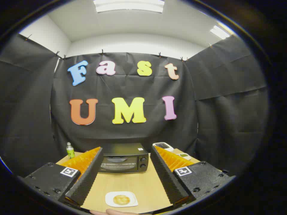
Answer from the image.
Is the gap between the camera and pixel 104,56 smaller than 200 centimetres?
Yes
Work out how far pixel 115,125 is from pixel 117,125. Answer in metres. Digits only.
0.024
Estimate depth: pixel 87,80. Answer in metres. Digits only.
0.949
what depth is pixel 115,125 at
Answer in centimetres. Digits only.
92.2
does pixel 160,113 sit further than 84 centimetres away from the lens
Yes
